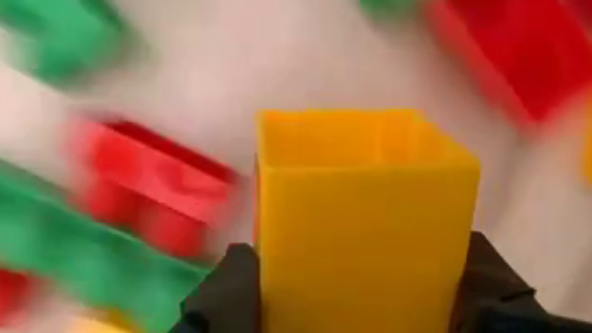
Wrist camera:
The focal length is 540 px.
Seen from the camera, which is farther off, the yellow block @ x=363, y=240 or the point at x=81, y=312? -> The point at x=81, y=312.
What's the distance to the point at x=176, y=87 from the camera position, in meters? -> 0.227 m.
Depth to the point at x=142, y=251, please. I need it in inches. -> 8.2 in.
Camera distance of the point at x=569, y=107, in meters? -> 0.197 m.
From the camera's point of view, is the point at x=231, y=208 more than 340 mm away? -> No.
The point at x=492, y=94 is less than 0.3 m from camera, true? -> Yes.
